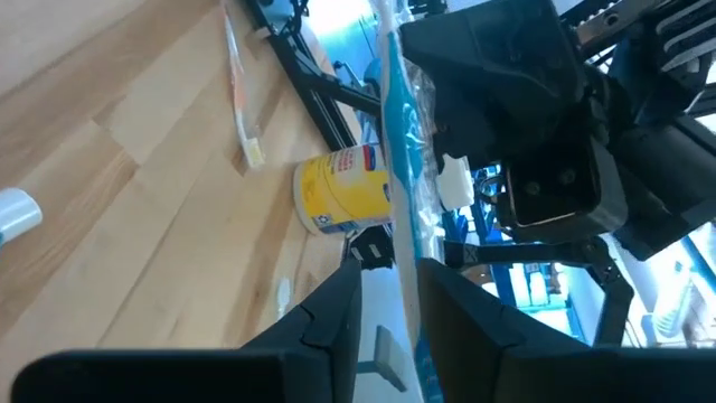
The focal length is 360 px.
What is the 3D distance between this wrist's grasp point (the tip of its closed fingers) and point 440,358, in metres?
0.03

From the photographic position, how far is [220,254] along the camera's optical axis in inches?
12.93

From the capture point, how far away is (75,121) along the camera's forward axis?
231 millimetres

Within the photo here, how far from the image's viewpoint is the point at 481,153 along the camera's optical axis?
0.20 meters

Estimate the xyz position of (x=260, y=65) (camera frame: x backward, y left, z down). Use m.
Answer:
(-0.457, 0.127, -0.177)

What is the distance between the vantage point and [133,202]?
0.847 ft

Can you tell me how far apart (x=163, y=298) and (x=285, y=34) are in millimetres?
382

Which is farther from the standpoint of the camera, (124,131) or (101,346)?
(124,131)

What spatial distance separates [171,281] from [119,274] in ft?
0.14

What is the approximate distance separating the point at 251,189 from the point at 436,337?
1.099 feet

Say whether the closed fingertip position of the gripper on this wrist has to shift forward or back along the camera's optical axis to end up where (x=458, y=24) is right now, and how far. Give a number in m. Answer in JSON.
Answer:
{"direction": "forward", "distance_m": 0.040}

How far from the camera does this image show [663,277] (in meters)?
3.73

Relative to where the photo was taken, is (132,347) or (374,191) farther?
(374,191)

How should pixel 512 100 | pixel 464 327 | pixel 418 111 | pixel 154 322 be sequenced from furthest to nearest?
1. pixel 154 322
2. pixel 512 100
3. pixel 418 111
4. pixel 464 327

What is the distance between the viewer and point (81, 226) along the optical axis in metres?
0.22

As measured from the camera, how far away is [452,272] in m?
0.09

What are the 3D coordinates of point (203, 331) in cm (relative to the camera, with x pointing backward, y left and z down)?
(-29.2, 12.7, 10.3)

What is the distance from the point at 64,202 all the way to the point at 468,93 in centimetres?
23.8

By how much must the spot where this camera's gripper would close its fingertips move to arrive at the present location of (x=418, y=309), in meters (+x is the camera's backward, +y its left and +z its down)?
(-0.001, -0.008, 0.013)

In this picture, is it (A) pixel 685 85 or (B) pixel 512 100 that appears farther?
(A) pixel 685 85

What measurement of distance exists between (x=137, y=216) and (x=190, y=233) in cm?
4.9

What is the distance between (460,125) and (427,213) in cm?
7.8

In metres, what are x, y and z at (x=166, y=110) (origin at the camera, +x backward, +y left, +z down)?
(-0.302, 0.163, -0.080)

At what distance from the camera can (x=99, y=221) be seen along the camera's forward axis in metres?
0.23

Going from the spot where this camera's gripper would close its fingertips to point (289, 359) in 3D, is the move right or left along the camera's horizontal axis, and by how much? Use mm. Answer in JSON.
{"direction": "left", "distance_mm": 17}

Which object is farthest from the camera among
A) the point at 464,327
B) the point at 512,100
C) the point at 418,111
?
the point at 512,100

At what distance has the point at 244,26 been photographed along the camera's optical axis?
1.450ft
